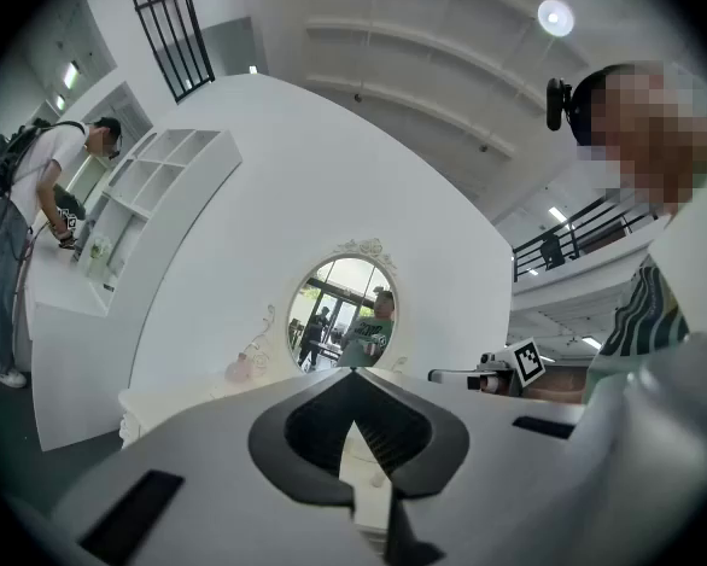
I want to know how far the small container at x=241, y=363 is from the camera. around 0.585 metres
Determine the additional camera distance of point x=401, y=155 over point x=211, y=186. around 0.259 metres
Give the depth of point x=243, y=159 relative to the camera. around 0.933 metres
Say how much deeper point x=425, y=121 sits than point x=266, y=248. around 2.334 metres
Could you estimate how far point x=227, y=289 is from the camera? around 0.738 metres
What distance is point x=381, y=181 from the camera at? around 0.975 metres
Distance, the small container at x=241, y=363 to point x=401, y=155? around 1.469 metres
